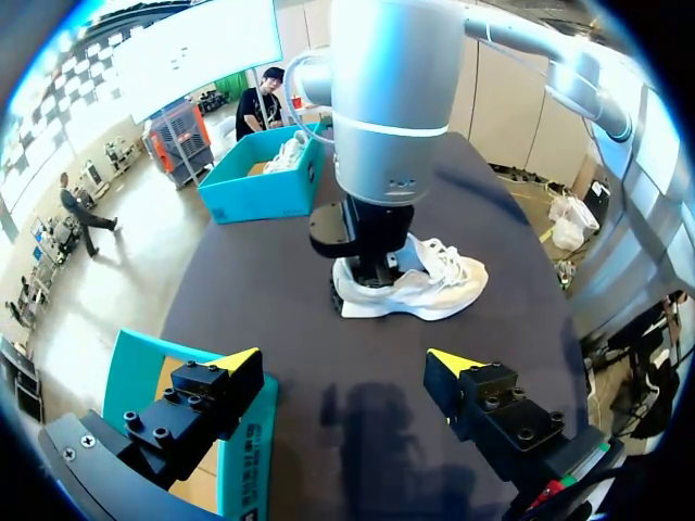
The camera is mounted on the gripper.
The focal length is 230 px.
Prompt: Could you estimate how far the shoe at 425,288 is from the camera?
A. 0.66 metres B. 0.17 metres C. 0.34 metres D. 0.09 metres
Response: C

Prompt: Could you estimate how far the spot at pixel 300,291 is from the camera?
A. 0.65 metres B. 0.45 metres
Response: B

Prompt: Could you estimate how far the spot at pixel 291,129 is from the camera?
A. 1.20 metres B. 0.71 metres C. 0.25 metres D. 0.42 metres
Response: B

Prompt: Could you estimate how far the spot at pixel 152,203 is from the camera?
A. 2.57 metres B. 3.70 metres
Response: A

Prompt: Could you estimate how far the spot at pixel 453,112 is from the camera?
A. 2.45 metres B. 1.65 metres
Response: B

Prompt: Could you estimate how far the spot at pixel 225,101 is from the camera?
A. 4.64 metres B. 9.15 metres
Response: A

Prompt: Say which is nearer to the lens: the spot at pixel 278,151 or the spot at pixel 214,102.
A. the spot at pixel 214,102 B. the spot at pixel 278,151
Response: B

Prompt: How far is the spot at pixel 152,203 away from the shoe at 425,288?
A. 2.63 metres B. 4.00 metres
Response: B

